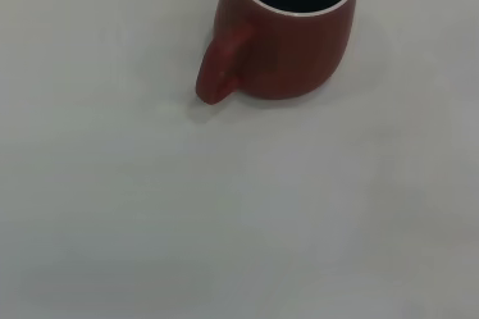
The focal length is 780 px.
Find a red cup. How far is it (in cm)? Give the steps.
Location: (288, 24)
Edge pixels: (218, 4), (347, 40)
Size in pixels = √((347 - 218)² + (40 - 4)²) = 134 px
Actual size ≈ 9.0 cm
Distance = focal length · actual size / size in pixels = 780 · 9.0 / 134 = 52.4 cm
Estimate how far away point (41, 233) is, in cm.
52.8
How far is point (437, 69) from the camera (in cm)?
58.1
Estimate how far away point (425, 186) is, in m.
0.540
